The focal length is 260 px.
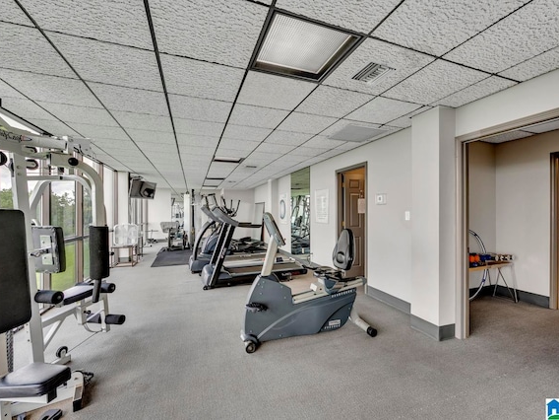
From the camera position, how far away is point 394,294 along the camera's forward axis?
3724 mm

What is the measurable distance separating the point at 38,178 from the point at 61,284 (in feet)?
10.3

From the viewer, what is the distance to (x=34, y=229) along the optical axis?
88.8 inches

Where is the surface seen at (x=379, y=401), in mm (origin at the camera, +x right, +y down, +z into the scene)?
(714, 1361, 1823)

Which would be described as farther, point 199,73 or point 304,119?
point 304,119

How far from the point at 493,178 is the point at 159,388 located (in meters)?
5.25

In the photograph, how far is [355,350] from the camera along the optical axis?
2.51m

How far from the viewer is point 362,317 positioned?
3.29m

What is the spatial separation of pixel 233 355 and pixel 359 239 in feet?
11.4

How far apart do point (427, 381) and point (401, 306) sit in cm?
162

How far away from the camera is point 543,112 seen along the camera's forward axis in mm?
2044

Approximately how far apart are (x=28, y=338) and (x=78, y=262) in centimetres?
346

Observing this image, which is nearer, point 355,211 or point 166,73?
point 166,73

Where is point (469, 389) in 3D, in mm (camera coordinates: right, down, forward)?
(1451, 1365, 1928)

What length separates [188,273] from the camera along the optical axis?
593 centimetres

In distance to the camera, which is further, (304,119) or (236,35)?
(304,119)

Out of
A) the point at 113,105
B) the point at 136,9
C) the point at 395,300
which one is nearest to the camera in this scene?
the point at 136,9

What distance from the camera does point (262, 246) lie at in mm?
8472

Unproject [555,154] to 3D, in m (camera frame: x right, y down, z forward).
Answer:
(3.82, -0.77, 3.47)

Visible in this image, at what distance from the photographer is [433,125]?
2.74 meters

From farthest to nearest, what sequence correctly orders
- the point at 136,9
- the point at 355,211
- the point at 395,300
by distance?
the point at 355,211 > the point at 395,300 > the point at 136,9

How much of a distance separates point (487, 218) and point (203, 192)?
11.1m

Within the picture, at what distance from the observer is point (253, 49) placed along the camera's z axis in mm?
1742
